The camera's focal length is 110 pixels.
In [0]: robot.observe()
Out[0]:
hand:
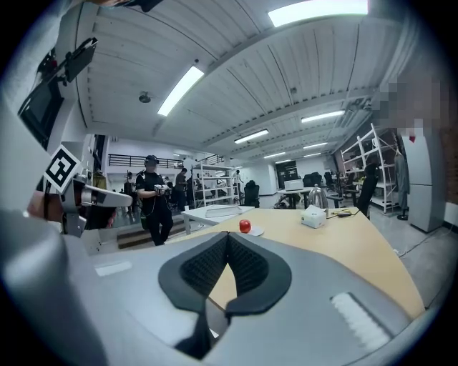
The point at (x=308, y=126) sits 3.2 metres from the camera.
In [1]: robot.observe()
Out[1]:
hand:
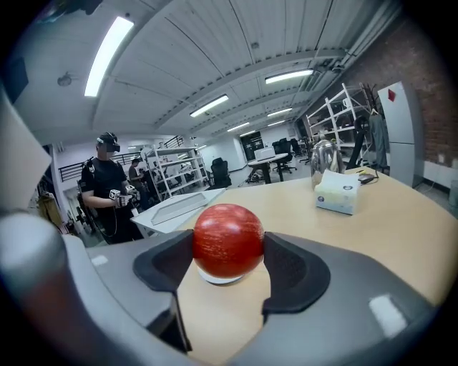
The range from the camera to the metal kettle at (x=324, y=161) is 0.3 metres.
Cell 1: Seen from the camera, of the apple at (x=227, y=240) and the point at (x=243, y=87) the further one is the point at (x=243, y=87).
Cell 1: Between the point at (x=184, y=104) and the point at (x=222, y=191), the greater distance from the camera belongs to the point at (x=184, y=104).
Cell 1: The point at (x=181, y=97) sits 2.2 metres from the camera.
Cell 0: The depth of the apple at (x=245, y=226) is 0.6 metres.
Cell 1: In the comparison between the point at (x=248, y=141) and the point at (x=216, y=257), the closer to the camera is the point at (x=216, y=257).
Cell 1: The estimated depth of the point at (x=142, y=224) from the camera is 0.6 metres.
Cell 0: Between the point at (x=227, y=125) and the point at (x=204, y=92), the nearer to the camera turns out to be the point at (x=204, y=92).
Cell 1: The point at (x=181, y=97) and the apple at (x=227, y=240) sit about 3.3 metres from each other.
